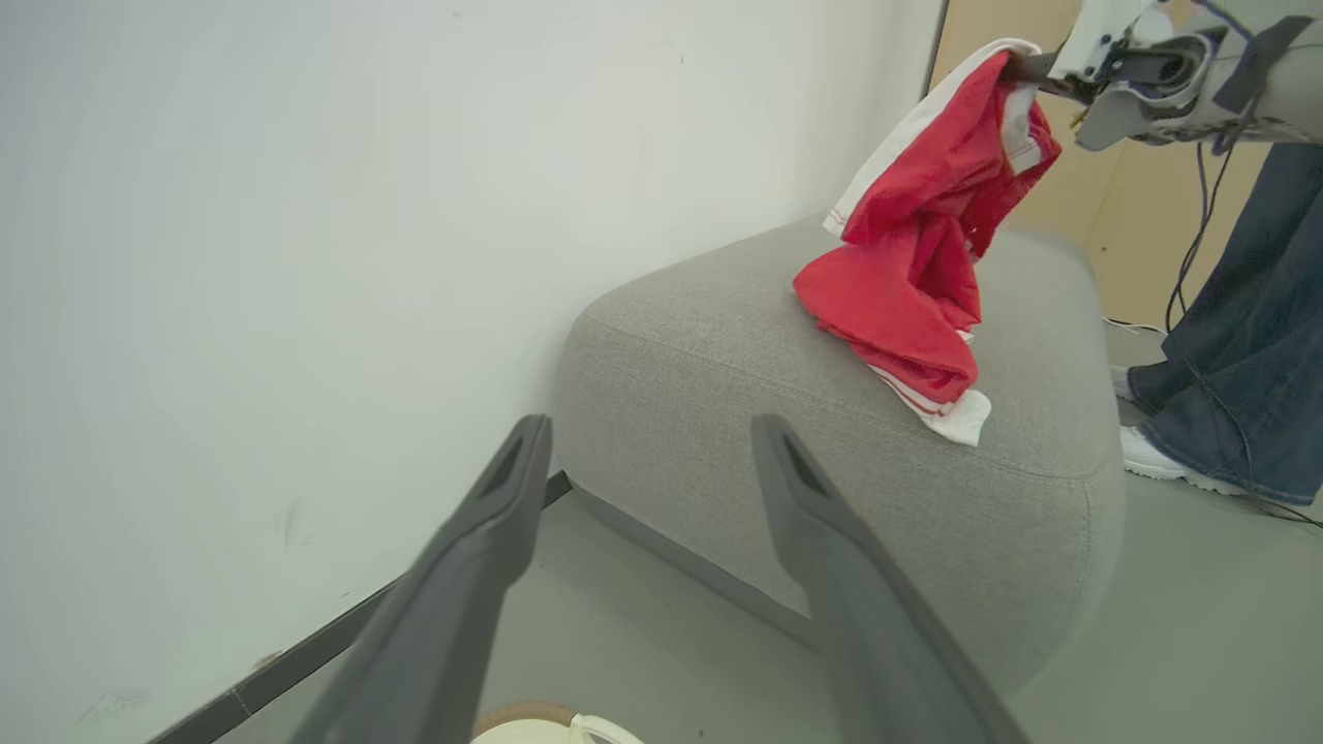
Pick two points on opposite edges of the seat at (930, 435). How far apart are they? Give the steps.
Real size ≈ 50.4 cm
Edges: (579, 317), (1125, 501)
Size in the image = sqrt((1125 - 579)^2 + (501 - 317)^2) = 576 px
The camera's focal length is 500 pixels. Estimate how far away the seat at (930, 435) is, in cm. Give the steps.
Distance = focal length * real size / size in the image = 500 * 50.4 / 576 = 43.8 cm
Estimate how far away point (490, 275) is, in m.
0.519
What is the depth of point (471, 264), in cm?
49.6
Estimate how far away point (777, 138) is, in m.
0.875
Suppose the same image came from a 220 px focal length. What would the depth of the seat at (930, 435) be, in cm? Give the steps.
Distance = focal length * real size / size in the image = 220 * 50.4 / 576 = 19.2 cm
